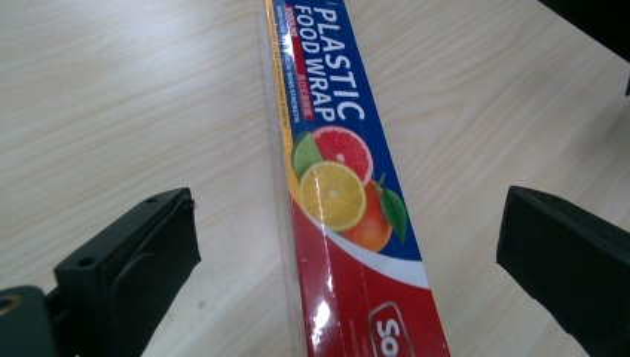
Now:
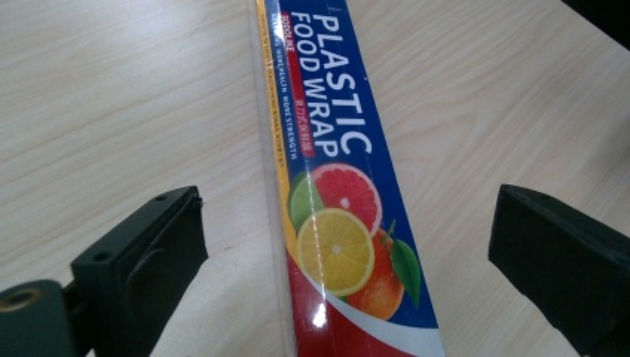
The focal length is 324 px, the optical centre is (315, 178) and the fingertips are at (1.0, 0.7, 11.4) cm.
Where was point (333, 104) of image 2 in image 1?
[331, 80]
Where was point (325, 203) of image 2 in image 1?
[323, 157]
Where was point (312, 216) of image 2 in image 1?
[312, 167]
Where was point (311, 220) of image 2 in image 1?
[311, 171]
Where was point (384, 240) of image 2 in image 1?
[374, 188]
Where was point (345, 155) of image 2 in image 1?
[341, 120]
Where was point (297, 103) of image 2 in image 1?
[300, 77]
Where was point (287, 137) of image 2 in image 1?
[291, 105]
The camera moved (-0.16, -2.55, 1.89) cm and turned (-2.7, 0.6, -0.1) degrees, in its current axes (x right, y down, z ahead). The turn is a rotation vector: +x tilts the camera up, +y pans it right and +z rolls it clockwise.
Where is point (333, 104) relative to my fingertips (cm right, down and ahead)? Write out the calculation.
In image 1: (331, 80)
Lens distortion: small
Without the rotation = (331, 80) rotated by (2.7, -0.6, 0.1) degrees = (328, 63)
Parallax in y = 63 − 104 = -41 px
Pixels from centre = 63 − 178 = -115 px
Depth = (focal length × move down − pixels from centre × move ahead) / parallax = (324 × (-2.55) − (-115) × 1.89) / (-41) = (-826.2 − (-217.35)) / (-41) = -608.85 / (-41) = 14.9 cm
Right of the camera = (x − centre x) × depth / focal length = (333 − 315) × 14.9 / 324 = 0.8 cm
Down from the camera = (y − centre y) × depth / focal length = (104 − 178) × 14.9 / 324 = -3.4 cm
Offset = (right, down, depth) − fingertips = (0.8, -3.4, 14.9) − (1.0, 0.7, 11.4) = (-0.2, -4.1, 3.5) cm
Between the fingers? no
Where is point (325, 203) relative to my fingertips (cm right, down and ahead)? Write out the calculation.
In image 1: (323, 157)
Lens distortion: small
Without the rotation = (323, 157) rotated by (2.7, -0.6, 0.1) degrees = (320, 142)
Parallax in y = 142 − 203 = -61 px
Pixels from centre = 142 − 178 = -36 px
Depth = (focal length × move down − pixels from centre × move ahead) / parallax = (324 × (-2.55) − (-36) × 1.89) / (-61) = (-826.2 − (-68.04)) / (-61) = -758.16 / (-61) = 12.4 cm
Right of the camera = (x − centre x) × depth / focal length = (325 − 315) × 12.4 / 324 = 0.4 cm
Down from the camera = (y − centre y) × depth / focal length = (203 − 178) × 12.4 / 324 = 1.0 cm
Offset = (right, down, depth) − fingertips = (0.4, 1.0, 12.4) − (1.0, 0.7, 11.4) = (-0.6, 0.3, 1.0) cm
Between the fingers? maybe
